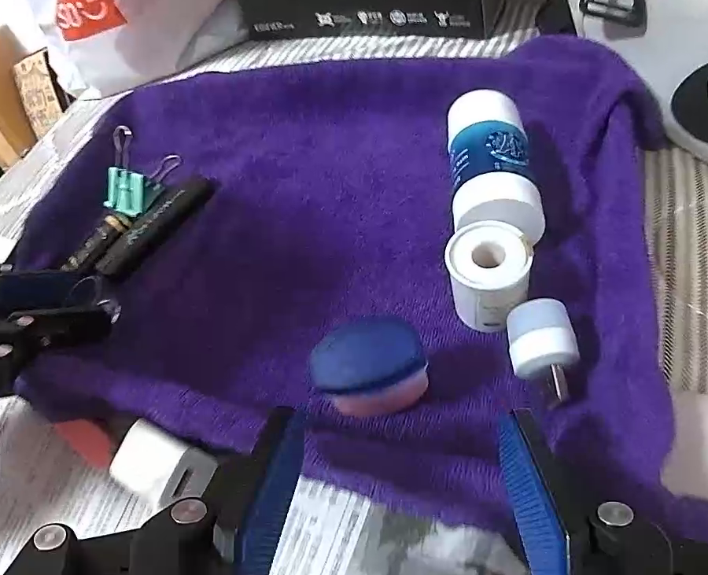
(1) the depth at the white cylinder at pixel (488, 273)?
A. 327 millimeters
B. 157 millimeters
Solution: B
(2) Check: pixel (186, 211) nearer than 140 millimeters to camera?
A. Yes
B. No
Solution: B
(3) What's the camera's distance to the small white nozzled bottle at pixel (539, 348)?
A. 71 millimeters
B. 146 millimeters
Solution: B
(4) Tell me how far into the scene pixel (643, 563) sits, measured from the camera.
A. 57 millimeters
B. 82 millimeters
Solution: A
(5) Pixel (46, 125) and pixel (62, 184): which is further from the camera?
A. pixel (62, 184)
B. pixel (46, 125)
Solution: B
